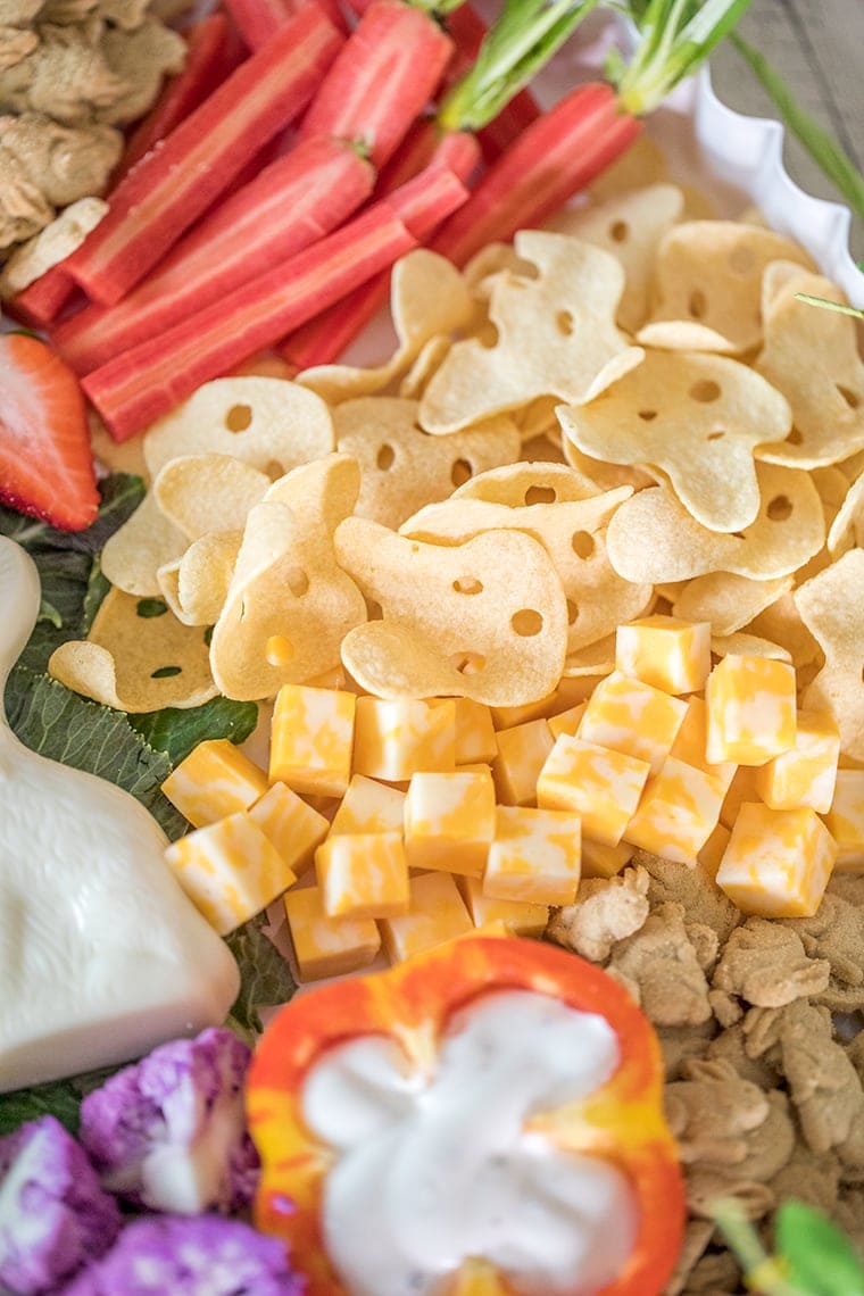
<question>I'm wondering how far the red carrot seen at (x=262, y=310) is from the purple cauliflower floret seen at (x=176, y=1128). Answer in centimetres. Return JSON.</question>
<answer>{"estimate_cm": 18.1}</answer>
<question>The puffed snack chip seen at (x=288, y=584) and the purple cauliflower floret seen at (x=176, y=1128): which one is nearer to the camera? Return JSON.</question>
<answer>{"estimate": "purple cauliflower floret"}</answer>
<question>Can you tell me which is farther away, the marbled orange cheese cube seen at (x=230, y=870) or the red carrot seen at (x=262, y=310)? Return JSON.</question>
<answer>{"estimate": "red carrot"}</answer>
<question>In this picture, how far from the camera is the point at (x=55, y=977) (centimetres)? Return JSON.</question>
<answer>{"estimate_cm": 36.2}</answer>
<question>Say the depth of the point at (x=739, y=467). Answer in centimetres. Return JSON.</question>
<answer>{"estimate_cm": 41.5}</answer>
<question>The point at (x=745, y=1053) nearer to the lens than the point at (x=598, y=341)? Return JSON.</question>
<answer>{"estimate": true}</answer>
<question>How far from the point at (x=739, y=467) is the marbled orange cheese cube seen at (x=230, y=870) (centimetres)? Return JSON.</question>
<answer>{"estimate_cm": 13.2}</answer>
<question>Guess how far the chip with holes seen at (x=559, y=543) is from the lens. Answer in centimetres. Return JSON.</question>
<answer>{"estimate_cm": 41.3}</answer>
